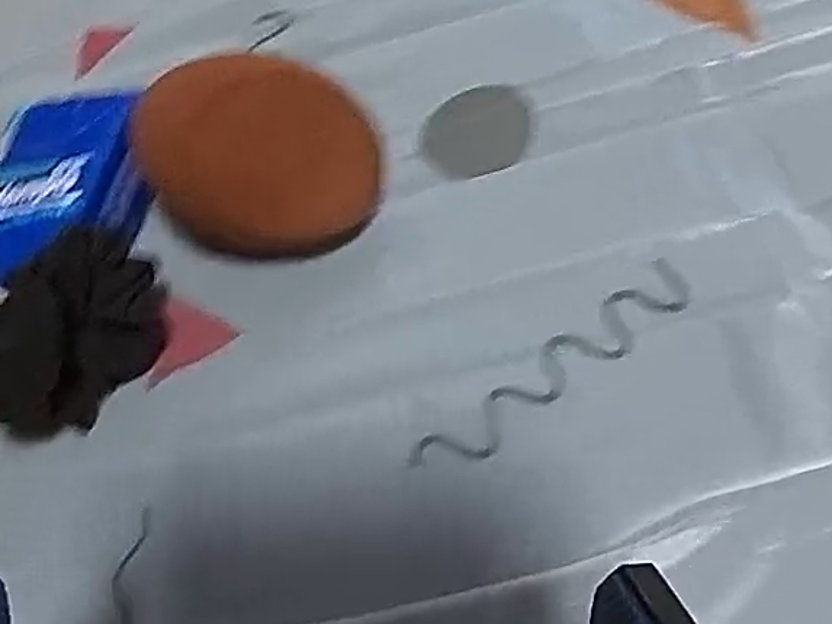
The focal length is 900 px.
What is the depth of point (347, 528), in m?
0.184
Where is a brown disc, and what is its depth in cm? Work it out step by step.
Position in the image: (259, 157)
Opposite edges: (137, 156), (381, 156)
Size in the image = 381 - 137 = 244 px
True size ≈ 5.9 cm
Depth = focal length · true size / size in the image = 900 · 5.9 / 244 = 21.8 cm
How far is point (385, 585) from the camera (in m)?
0.175
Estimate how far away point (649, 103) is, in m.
0.204
